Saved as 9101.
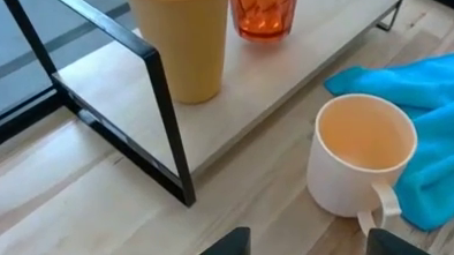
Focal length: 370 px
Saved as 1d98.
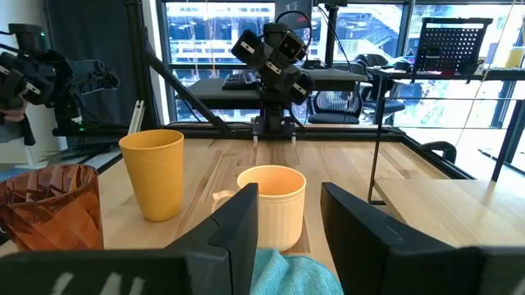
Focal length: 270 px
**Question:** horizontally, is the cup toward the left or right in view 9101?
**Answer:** right

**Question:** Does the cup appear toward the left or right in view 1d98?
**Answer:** left

